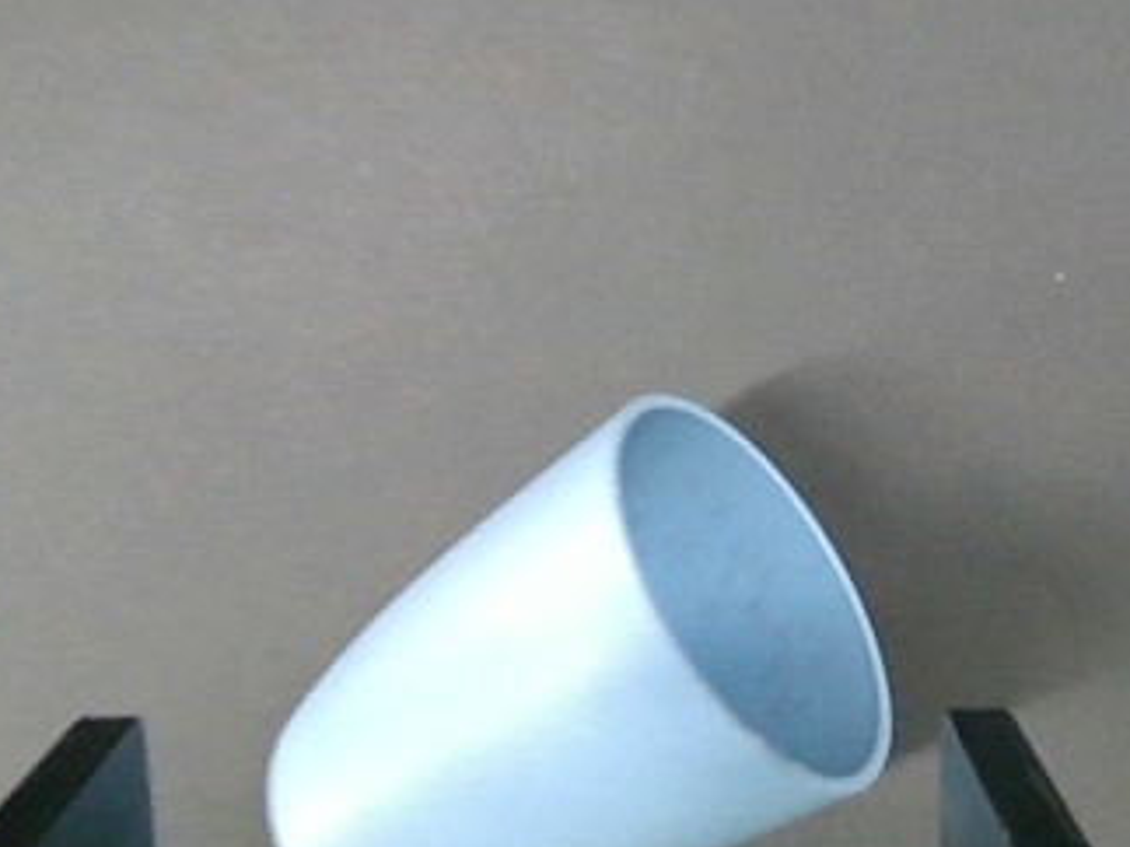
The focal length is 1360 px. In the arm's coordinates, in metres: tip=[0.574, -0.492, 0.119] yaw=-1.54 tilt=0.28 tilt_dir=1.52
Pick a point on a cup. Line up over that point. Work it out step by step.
Cup: pixel (558, 733)
Going straight down, the gripper lands at: (635, 696)
Gap right in the image ≈ -0.013 m
Gap up in the image ≈ -0.008 m
Image right, in the arm's axes = (cos(yaw), sin(yaw)) = (cos(-1.54), sin(-1.54)) = (0.031, -1.000)
Image up, in the arm's axes = (-sin(yaw), cos(yaw)) = (1.000, 0.031)
Move = gap right · image right + gap up · image up = -0.013 · (0.031, -1.000) + (-0.008) · (1.000, 0.031) = (-0.008, 0.013) m
Target = tip + move = (0.574, -0.492) + (-0.008, 0.013) = (0.566, -0.479) m
Length of the move = √((-0.008)² + 0.013²) = 0.015 m
Lined up to begin with (within 0.02 m)? 0.015 < 0.02, so yes
